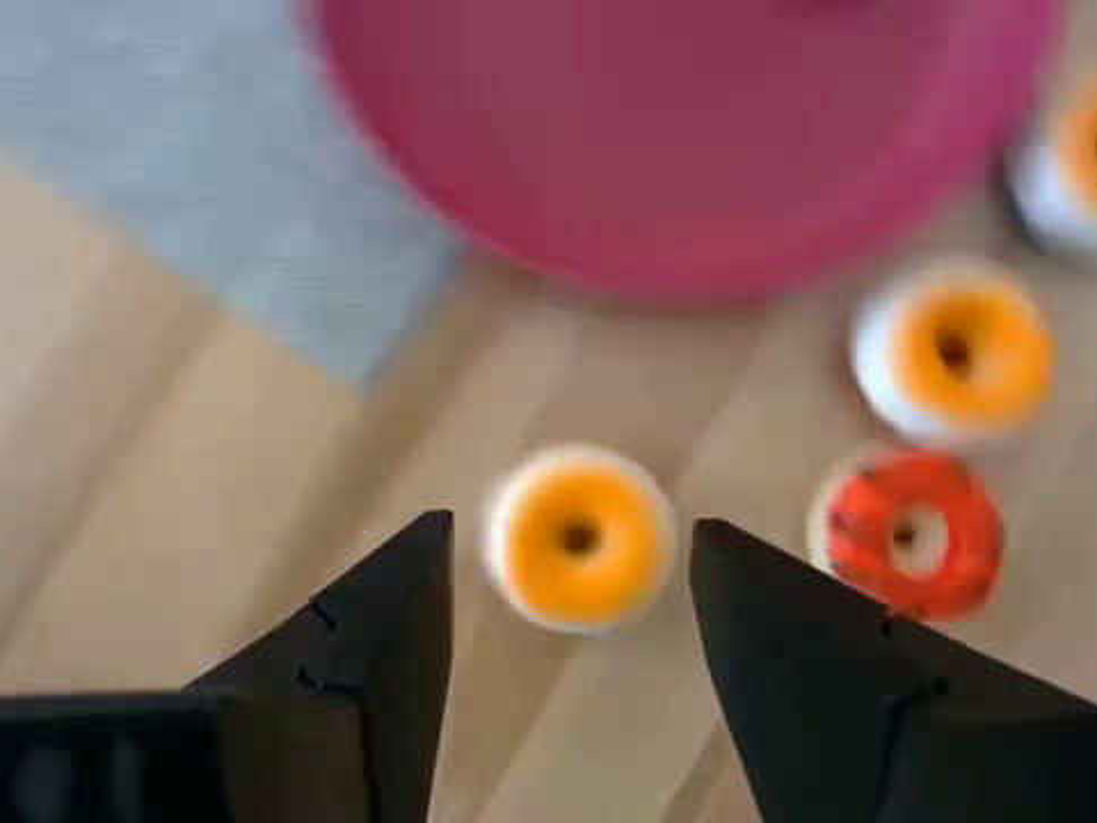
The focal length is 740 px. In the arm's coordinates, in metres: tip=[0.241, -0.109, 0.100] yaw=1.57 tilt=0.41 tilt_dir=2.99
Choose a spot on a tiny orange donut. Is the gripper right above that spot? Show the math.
Tiny orange donut: at (577, 538)
Spot straight below the gripper: (526, 504)
Error right in the picture ≈ 0.016 m
Error up in the picture ≈ -0.011 m
Picture right, in the arm's axes = (cos(yaw), sin(yaw)) = (cos(1.57), sin(1.57)) = (0.001, 1.000)
Picture up, in the arm's axes = (-sin(yaw), cos(yaw)) = (-1.000, 0.001)
Move = error right × picture right + error up × picture up = 0.016 × (0.001, 1.000) + (-0.011) × (-1.000, 0.001) = (0.011, 0.016) m
Goal = tip + move = (0.241, -0.109) + (0.011, 0.016) = (0.252, -0.093) m
Distance to move = √(0.011² + 0.016²) = 0.019 m
Lined up (within 0.02 m)? 0.019 < 0.02, so yes
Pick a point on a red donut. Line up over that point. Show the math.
Red donut: at (913, 531)
Spot straight below the gripper: (526, 504)
Error right in the picture ≈ 0.122 m
Error up in the picture ≈ -0.010 m
Picture right, in the arm's axes = (cos(yaw), sin(yaw)) = (cos(1.57), sin(1.57)) = (0.001, 1.000)
Picture up, in the arm's axes = (-sin(yaw), cos(yaw)) = (-1.000, 0.001)
Move = error right × picture right + error up × picture up = 0.122 × (0.001, 1.000) + (-0.010) × (-1.000, 0.001) = (0.010, 0.122) m
Goal = tip + move = (0.241, -0.109) + (0.010, 0.122) = (0.251, 0.013) m
Distance to move = √(0.010² + 0.122²) = 0.122 m
Lined up already (within 0.02 m)? 0.122 ≥ 0.02, so no
